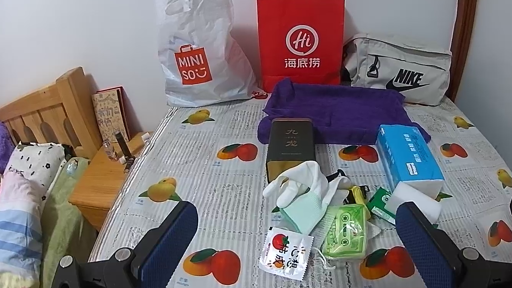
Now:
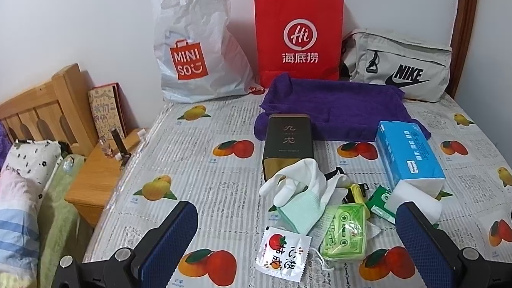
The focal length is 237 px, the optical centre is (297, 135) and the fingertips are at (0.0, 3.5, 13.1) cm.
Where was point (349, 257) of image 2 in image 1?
[350, 256]
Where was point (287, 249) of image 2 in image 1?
[290, 248]
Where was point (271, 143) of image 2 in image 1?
[274, 146]
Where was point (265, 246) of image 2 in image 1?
[268, 246]
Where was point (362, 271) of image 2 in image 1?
[363, 270]
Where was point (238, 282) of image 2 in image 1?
[241, 281]
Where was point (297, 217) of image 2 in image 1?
[299, 218]
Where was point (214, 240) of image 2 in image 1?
[218, 241]
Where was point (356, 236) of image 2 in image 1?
[356, 236]
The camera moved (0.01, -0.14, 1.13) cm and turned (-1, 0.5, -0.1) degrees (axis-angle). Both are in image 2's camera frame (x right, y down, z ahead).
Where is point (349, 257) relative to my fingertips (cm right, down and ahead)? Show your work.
Match in image 1: (350, 256)
Lens distortion: too large to triangulate
Depth ≈ 25.6 cm
Right of the camera ≈ 6.3 cm
Down from the camera ≈ 14.7 cm
From the fingertips = (right, down, depth) − fingertips = (6.3, 14.7, 25.6) − (0.0, 3.5, 13.1) = (6.3, 11.2, 12.5) cm
Between the fingers? no
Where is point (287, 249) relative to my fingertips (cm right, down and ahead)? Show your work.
Match in image 1: (290, 248)
Lens distortion: small
Corrected for the turn = (290, 248) rotated by (1, -0.5, 0.1) degrees = (288, 243)
Disparity in y = 243 − 249 = -6 px, too small to triangulate
Depth ≈ 27.8 cm
Right of the camera ≈ -1.2 cm
Down from the camera ≈ 14.5 cm
From the fingertips = (right, down, depth) − fingertips = (-1.2, 14.5, 27.8) − (0.0, 3.5, 13.1) = (-1.2, 11.0, 14.7) cm
Between the fingers? no
